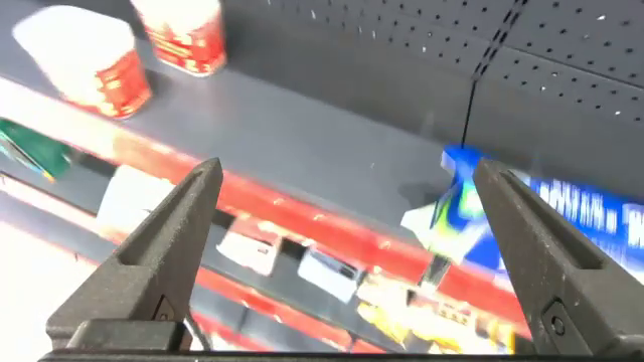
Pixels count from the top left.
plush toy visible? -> Nope
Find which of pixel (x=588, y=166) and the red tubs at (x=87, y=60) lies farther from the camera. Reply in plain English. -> My answer is pixel (x=588, y=166).
